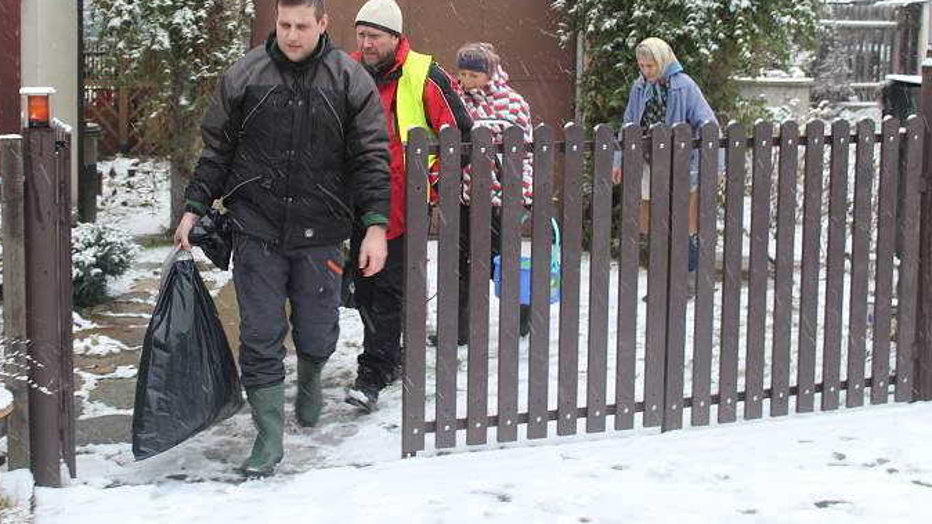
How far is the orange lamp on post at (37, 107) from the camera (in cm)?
431.2
